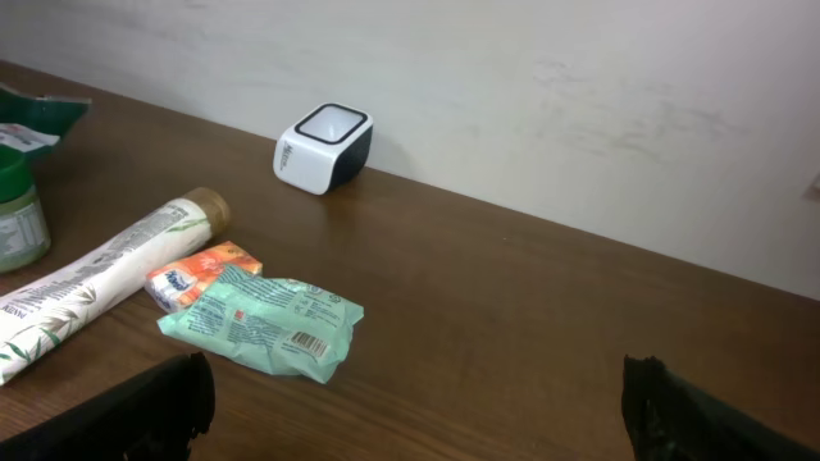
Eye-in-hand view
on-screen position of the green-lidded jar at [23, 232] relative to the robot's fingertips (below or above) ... above
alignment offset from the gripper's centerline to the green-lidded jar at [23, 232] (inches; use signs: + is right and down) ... [-11.7, 2.5]
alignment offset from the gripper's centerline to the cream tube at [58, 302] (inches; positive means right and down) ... [-9.1, 3.4]
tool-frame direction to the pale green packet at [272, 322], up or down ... down
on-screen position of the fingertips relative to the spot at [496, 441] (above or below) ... above
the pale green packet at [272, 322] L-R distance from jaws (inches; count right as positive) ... -3.7
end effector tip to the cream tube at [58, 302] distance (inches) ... 11.5
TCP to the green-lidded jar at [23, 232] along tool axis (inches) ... 8.5
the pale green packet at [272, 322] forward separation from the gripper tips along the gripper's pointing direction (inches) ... 6.5
